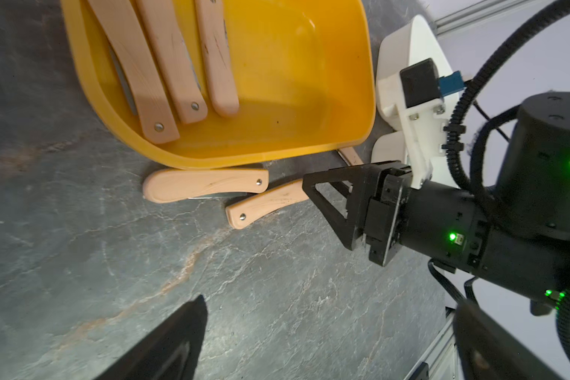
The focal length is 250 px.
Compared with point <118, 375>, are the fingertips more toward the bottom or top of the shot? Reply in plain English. The fingertips are closer to the top edge than point <118, 375>.
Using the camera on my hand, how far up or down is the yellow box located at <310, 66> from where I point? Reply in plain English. In the gripper frame, the yellow box located at <310, 66>'s up/down displacement from the approach line is 5.6 cm up.
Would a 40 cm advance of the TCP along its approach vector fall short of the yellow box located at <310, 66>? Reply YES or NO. NO
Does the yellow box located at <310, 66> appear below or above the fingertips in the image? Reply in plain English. In the image, the yellow box located at <310, 66> is above the fingertips.
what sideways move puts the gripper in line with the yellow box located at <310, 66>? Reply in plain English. With respect to the gripper tips, the lateral displacement of the yellow box located at <310, 66> is 1.3 cm left.
